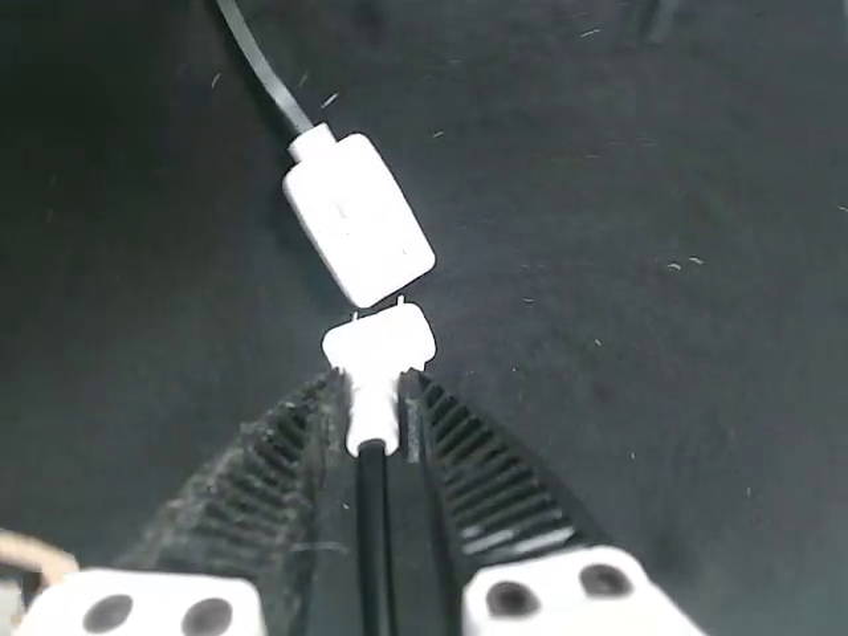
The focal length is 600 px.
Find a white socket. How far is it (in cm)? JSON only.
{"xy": [361, 219], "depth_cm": 19.0}
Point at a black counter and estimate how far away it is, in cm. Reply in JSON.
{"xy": [663, 199], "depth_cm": 24.0}
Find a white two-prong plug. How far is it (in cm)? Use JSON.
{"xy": [380, 347], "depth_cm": 13.8}
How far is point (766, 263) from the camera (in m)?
0.261
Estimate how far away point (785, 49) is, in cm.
24.2
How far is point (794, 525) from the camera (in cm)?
29.9
